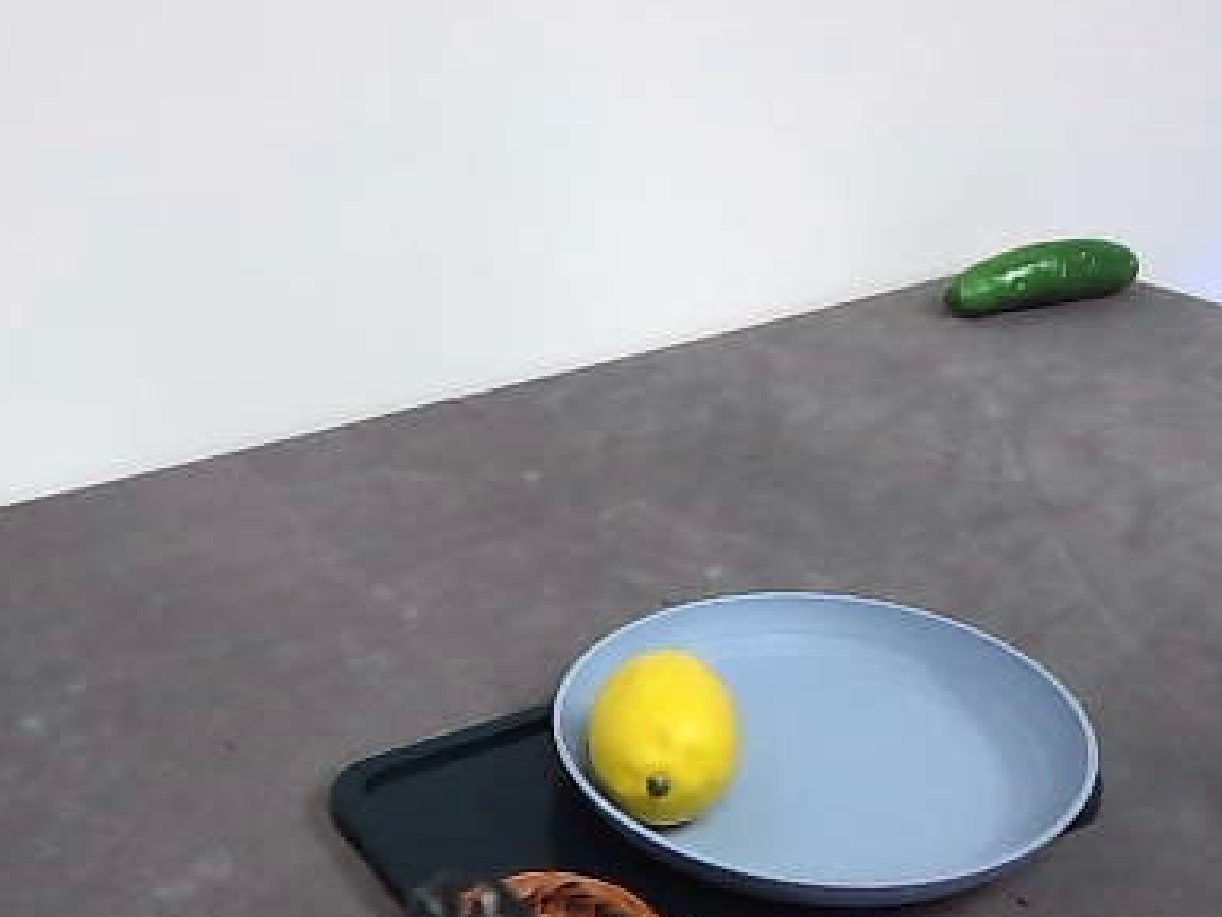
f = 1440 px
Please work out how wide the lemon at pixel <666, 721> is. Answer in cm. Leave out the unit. 5.5
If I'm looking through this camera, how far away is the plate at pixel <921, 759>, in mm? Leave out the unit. 581
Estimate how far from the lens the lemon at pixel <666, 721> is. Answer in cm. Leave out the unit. 52.4
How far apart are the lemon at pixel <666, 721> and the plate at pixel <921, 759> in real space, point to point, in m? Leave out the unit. 0.125
